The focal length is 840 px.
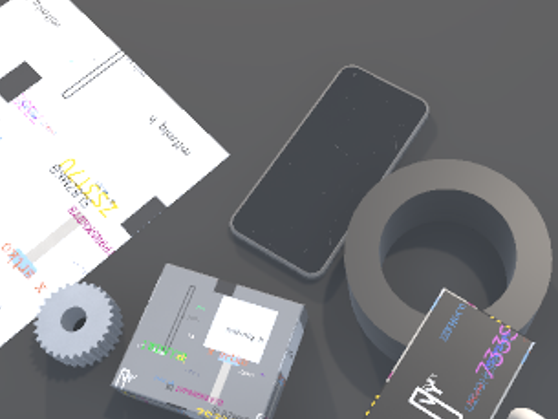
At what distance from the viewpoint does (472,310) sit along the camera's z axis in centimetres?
30.9

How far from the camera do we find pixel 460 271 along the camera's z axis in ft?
1.660

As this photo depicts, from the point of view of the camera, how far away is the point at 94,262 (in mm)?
539

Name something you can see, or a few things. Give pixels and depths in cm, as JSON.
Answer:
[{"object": "phone", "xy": [328, 171], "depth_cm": 53.5}]

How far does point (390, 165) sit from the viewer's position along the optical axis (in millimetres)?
531

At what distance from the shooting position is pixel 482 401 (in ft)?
0.971

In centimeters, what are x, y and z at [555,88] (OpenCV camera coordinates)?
(18.5, -8.1, 54.7)

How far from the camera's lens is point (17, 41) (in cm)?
61.4

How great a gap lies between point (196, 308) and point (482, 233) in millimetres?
176

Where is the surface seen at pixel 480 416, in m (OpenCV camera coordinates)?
(0.070, 0.072, 0.294)

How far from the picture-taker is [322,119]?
0.550m

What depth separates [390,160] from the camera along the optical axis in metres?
0.532
